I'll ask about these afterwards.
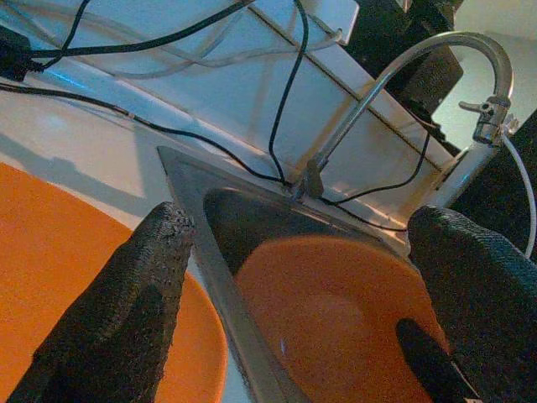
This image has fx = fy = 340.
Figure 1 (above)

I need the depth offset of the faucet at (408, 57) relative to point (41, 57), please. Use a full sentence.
The camera's distance to the faucet at (408, 57) is greater than its distance to point (41, 57) by 153 millimetres.
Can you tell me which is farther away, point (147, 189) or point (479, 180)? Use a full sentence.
Between point (479, 180) and point (147, 189), the one that lies farther from the camera is point (479, 180).
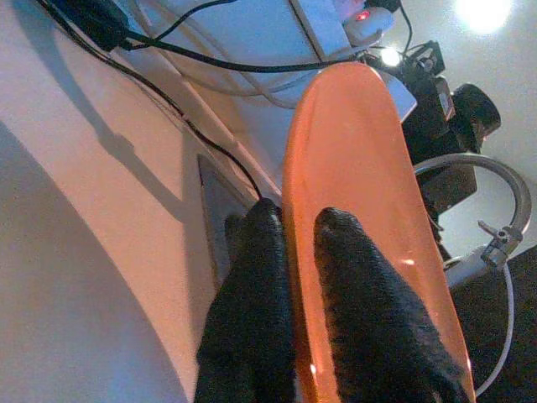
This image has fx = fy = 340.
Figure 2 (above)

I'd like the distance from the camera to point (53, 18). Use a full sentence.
The camera is separated from point (53, 18) by 258 millimetres.
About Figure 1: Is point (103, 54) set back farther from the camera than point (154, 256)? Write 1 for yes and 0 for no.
1
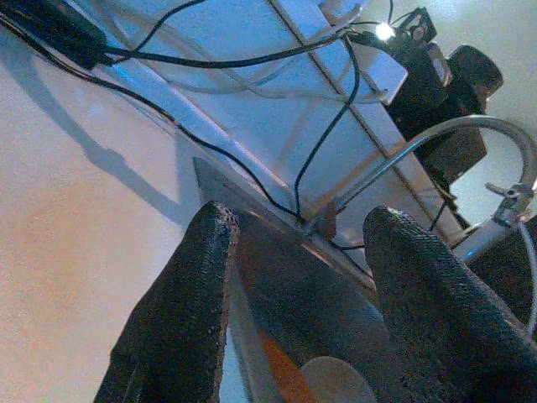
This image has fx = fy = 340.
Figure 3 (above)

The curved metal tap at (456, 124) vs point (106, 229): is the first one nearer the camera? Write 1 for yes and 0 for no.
0
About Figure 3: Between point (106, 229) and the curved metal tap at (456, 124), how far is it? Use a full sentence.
Measured in 3D, the distance from the curved metal tap at (456, 124) to point (106, 229) is 490 millimetres.
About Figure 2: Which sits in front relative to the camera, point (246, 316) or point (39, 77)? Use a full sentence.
Between point (246, 316) and point (39, 77), the one more in the foreground is point (246, 316).
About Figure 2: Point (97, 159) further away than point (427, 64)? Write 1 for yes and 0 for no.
0
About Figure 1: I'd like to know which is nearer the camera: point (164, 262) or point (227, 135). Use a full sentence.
When point (164, 262) and point (227, 135) are compared by distance to the camera, the closer is point (164, 262).
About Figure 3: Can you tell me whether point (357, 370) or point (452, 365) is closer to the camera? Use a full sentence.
Between point (357, 370) and point (452, 365), the one more in the foreground is point (452, 365).
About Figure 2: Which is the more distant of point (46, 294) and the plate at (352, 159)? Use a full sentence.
Between point (46, 294) and the plate at (352, 159), the more distant from the lens is the plate at (352, 159).
